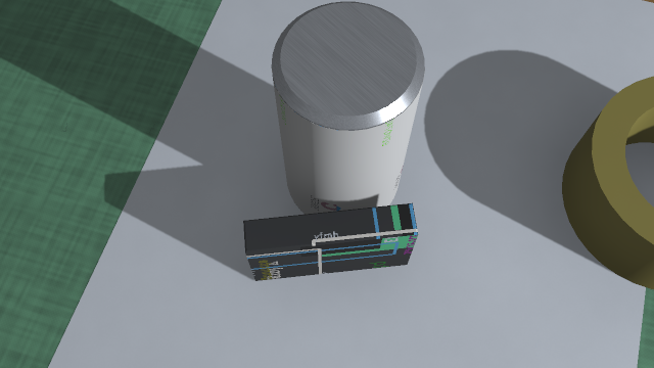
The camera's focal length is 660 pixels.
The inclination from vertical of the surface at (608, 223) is 0°.
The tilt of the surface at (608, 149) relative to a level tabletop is 0°.
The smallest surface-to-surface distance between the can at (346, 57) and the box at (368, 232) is 0.3 inches.
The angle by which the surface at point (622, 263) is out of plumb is 0°.
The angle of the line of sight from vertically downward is 24°.
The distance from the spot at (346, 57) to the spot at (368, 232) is 3.5 inches.
